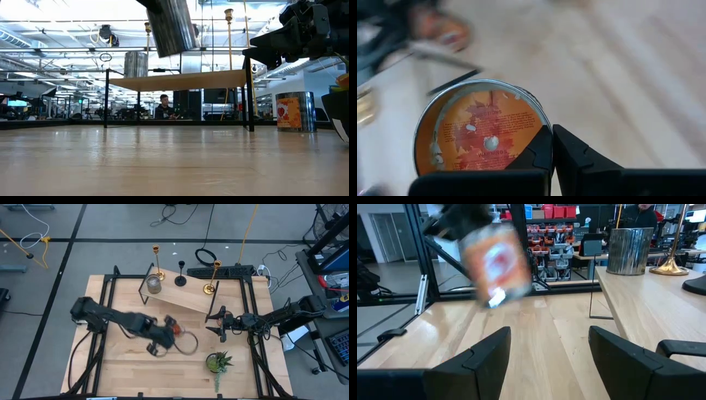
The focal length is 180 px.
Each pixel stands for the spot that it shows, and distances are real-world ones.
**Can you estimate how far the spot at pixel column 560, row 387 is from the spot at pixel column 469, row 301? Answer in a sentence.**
The distance of the spot at pixel column 469, row 301 from the spot at pixel column 560, row 387 is about 50.9 cm.

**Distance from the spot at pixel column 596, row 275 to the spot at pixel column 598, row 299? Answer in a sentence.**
distance from the spot at pixel column 598, row 299 to the spot at pixel column 596, row 275 is roughly 25.3 cm

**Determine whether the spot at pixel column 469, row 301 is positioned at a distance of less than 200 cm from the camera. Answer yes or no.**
Yes.

